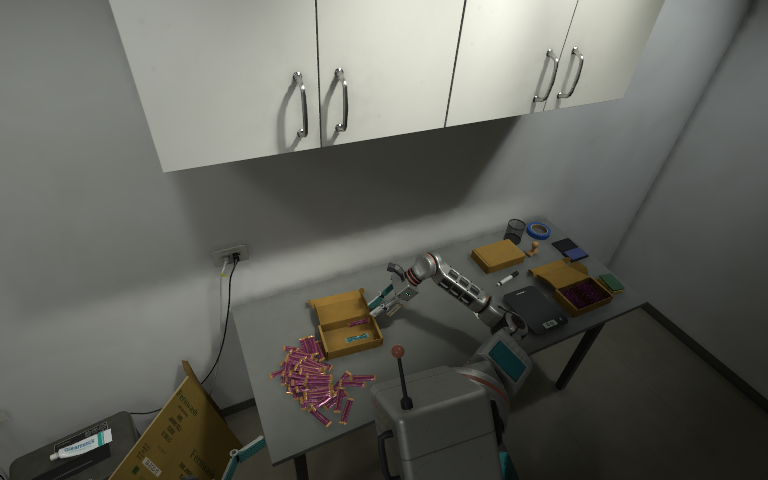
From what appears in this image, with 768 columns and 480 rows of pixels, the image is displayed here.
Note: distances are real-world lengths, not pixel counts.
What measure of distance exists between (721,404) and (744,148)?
1.354m

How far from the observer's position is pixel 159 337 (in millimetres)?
1580

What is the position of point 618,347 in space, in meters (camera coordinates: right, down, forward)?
(1.406, 0.644, 2.528)

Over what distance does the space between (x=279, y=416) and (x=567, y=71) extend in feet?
4.407

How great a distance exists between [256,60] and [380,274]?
1127 millimetres

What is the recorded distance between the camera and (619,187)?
2386 mm

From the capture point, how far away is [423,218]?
1822 millimetres

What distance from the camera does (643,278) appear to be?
2.728m

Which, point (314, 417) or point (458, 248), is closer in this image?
point (314, 417)

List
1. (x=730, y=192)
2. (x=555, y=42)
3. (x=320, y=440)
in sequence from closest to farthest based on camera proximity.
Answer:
(x=555, y=42), (x=320, y=440), (x=730, y=192)

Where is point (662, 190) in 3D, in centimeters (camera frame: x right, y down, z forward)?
(163.8, -29.1, 248.1)

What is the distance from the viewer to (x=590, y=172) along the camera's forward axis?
7.111 ft

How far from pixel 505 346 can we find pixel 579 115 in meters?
1.180

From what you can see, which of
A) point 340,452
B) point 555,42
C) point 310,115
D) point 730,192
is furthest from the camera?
point 730,192

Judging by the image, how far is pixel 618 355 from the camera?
8.147 ft

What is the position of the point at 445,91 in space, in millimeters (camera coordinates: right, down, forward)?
(157, -378, 1074)

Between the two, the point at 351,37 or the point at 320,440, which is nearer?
the point at 351,37

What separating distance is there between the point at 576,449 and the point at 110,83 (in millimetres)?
2351

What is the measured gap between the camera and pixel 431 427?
66.6 centimetres

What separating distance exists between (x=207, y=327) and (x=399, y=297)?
0.791m

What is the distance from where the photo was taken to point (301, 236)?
1.584 metres

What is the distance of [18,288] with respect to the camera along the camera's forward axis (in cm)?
123.5
